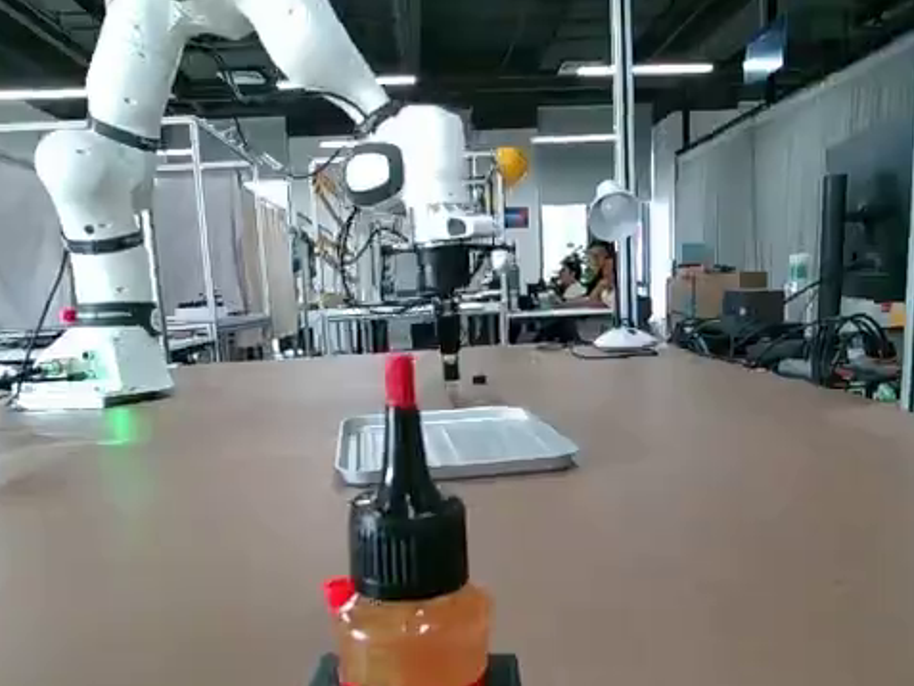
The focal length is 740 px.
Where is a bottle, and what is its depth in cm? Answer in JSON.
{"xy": [412, 617], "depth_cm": 12.6}
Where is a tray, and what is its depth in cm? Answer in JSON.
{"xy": [493, 439], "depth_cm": 70.1}
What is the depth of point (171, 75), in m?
1.056
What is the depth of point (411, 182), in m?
0.852
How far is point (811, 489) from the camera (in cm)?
50.9
